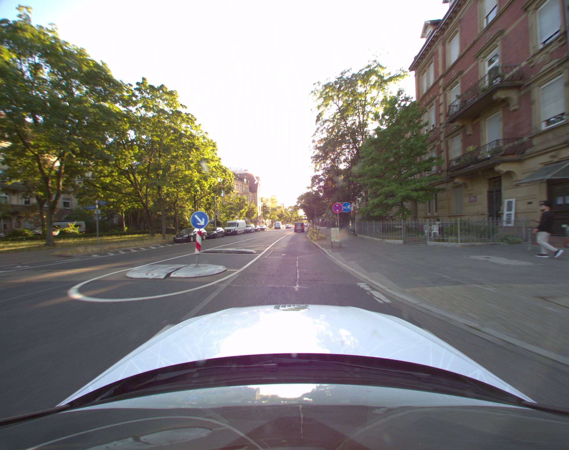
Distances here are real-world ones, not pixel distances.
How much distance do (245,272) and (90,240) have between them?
25.7 m

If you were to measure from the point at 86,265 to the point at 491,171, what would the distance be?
2145 centimetres

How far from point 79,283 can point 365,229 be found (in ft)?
56.1

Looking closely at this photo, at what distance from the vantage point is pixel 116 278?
21.9 feet

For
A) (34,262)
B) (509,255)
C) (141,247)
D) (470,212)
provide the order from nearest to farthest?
1. (509,255)
2. (34,262)
3. (470,212)
4. (141,247)

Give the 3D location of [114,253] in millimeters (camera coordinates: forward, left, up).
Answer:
(15014, 12272, -2039)

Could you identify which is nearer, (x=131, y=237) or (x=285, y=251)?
(x=285, y=251)

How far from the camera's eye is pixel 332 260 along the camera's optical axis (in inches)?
392

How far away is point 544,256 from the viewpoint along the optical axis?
282 inches

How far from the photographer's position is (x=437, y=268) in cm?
660

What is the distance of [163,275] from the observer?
20.9ft

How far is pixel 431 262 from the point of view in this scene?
7.59 metres

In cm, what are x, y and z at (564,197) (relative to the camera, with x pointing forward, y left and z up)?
(900, -1167, 109)

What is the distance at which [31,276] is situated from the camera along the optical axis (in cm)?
733

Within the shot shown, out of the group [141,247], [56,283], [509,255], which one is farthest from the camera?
[141,247]

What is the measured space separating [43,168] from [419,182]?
25.5 m

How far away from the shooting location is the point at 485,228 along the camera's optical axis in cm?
1125

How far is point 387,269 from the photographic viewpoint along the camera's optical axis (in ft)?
23.5

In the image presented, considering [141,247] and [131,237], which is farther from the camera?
[131,237]

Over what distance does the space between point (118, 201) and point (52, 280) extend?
2903 cm

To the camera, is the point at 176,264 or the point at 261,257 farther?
the point at 261,257

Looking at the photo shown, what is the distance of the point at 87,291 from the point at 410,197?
52.2 ft

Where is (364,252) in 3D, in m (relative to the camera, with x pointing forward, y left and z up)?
(10.83, -3.88, -1.43)
